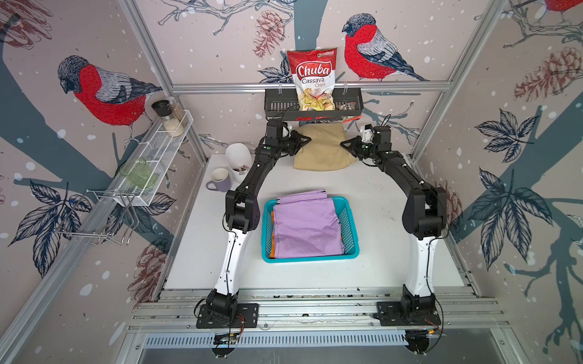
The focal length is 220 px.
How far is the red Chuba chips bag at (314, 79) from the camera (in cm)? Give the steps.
Physical span ≈ 15.6 cm
Endpoints: (293, 79), (334, 79)
Span in pixels = 334 - 293 = 41 px
Depth = focal length × physical span / span in pixels = 220 × 15.6 / 41 = 83.7 cm
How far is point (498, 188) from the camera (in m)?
0.754
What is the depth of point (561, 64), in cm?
56.7
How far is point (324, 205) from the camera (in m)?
0.889
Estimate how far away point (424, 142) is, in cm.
118.2
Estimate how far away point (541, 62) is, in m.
0.609
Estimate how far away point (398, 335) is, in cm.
71.5
